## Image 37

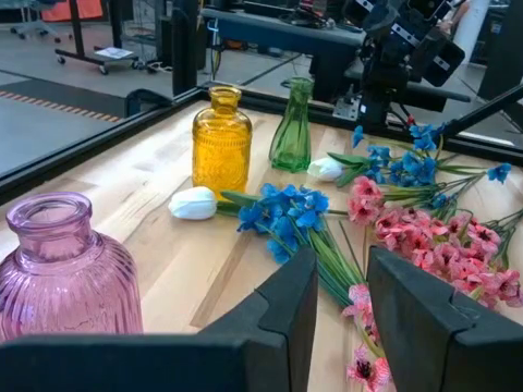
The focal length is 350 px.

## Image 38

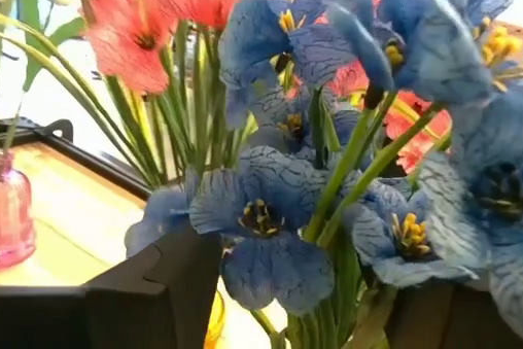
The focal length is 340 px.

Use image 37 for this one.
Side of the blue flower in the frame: right.
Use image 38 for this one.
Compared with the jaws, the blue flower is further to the right in the image.
